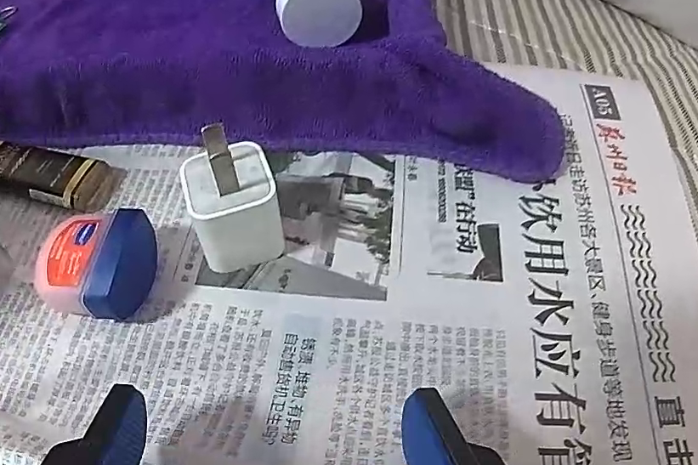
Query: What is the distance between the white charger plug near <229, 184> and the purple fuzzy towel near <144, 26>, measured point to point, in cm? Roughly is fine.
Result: about 16cm
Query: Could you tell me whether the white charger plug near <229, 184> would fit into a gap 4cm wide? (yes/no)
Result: yes
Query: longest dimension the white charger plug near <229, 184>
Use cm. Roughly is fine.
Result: about 4cm
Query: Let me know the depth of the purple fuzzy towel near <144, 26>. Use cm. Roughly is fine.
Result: about 25cm
